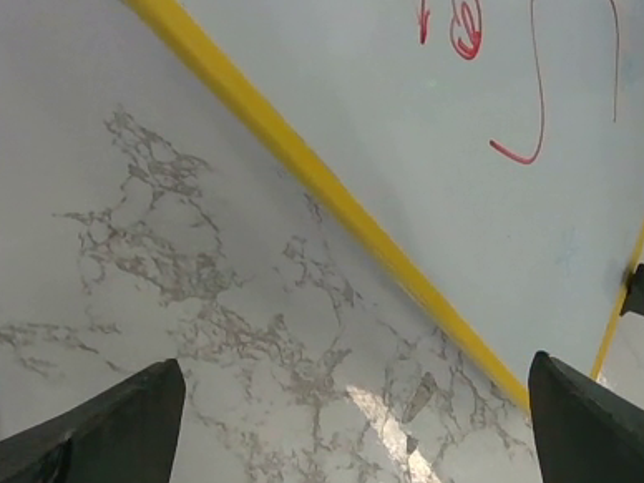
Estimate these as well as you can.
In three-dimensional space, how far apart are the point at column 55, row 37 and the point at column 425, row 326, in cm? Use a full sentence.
The point at column 425, row 326 lies at a distance from the point at column 55, row 37 of about 21.0cm.
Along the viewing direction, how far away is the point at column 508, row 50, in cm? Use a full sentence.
The point at column 508, row 50 lies at roughly 21.2cm from the camera.
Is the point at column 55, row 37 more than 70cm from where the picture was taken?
No
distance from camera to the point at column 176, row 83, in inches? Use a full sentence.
Measured from the camera, the point at column 176, row 83 is 12.1in away.
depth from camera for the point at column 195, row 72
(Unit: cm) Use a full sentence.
The point at column 195, row 72 sits 13.5cm from the camera.
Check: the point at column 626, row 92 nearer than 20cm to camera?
No
